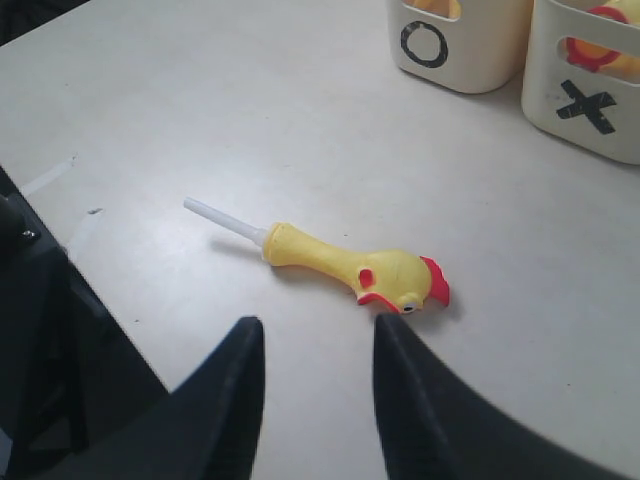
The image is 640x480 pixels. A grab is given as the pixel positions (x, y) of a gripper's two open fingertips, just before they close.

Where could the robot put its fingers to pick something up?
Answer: [[289, 281], [313, 234]]

